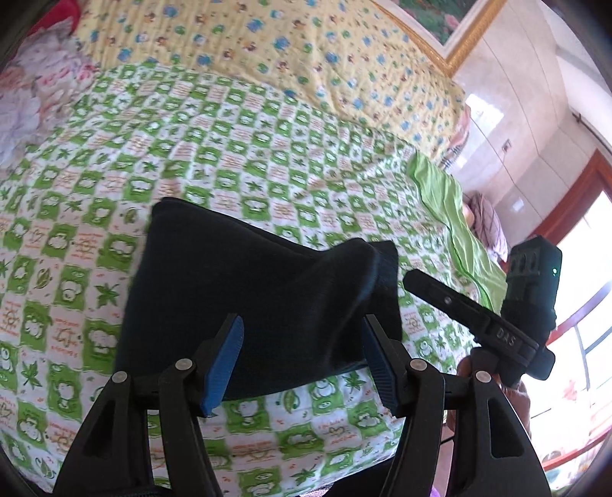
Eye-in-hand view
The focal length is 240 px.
direct distance the spot at pixel column 443, row 112–the spot at pixel column 200, row 228 (inches): 37
3D dist the spot at pixel column 184, row 97 to the spot at pixel column 418, row 77 (inches): 29
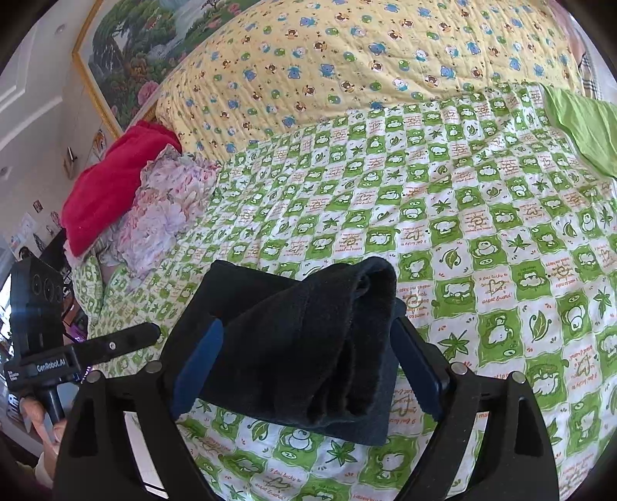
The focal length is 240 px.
direct distance the spot at pixel column 267, row 189–the spot at pixel column 361, row 222 (inches): 10
3D dist the spot at pixel column 411, row 165 to the spot at pixel column 414, row 236 (inches): 6
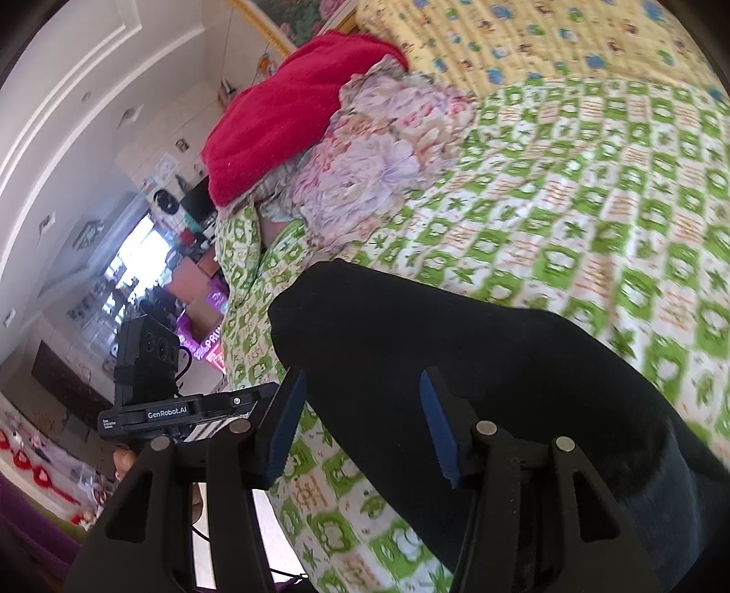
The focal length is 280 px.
direct distance the spot at pixel column 464, row 172–the spot at pixel column 305, row 341 (inches): 12
3D dist the spot at pixel column 423, row 507 to the spot at pixel column 220, row 296 (inches): 97
